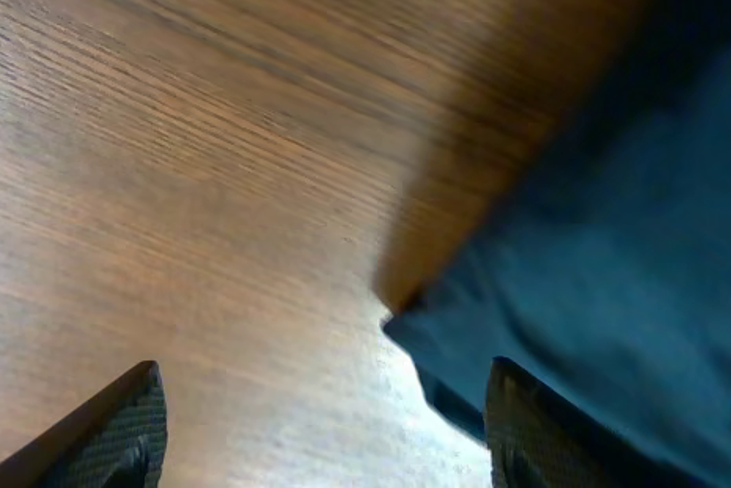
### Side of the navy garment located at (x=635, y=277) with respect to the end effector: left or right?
Hmm, right.

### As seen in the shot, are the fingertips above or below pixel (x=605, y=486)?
In the shot, the fingertips are above pixel (x=605, y=486).

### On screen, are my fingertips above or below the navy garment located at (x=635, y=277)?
In the picture, the fingertips are below the navy garment located at (x=635, y=277).

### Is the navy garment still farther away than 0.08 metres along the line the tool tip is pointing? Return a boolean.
False

